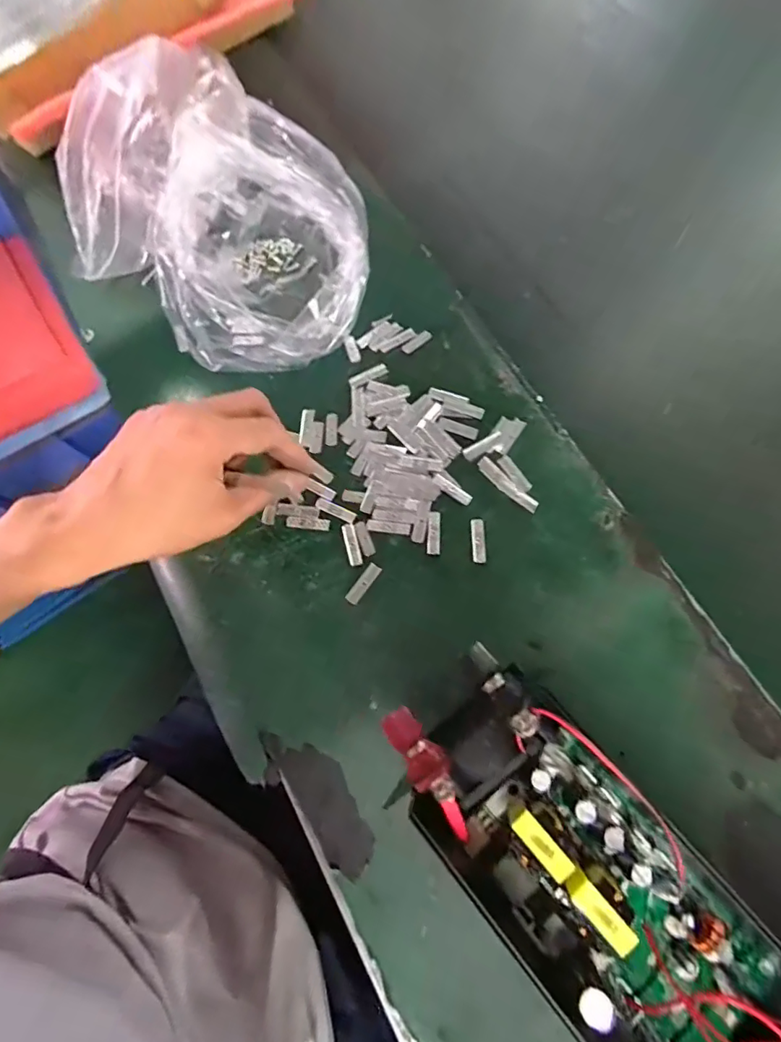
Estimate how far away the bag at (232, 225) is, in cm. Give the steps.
Endpoints: (207, 49), (209, 370)
Physical size ≈ 23.6 cm
Apparent size = √((209 − 207)² + (370 − 49)²) = 321 px
Focal length ≈ 510 px
Distance from the camera = focal length × physical size / apparent size = 510 × 23.6 / 321 = 37.5 cm
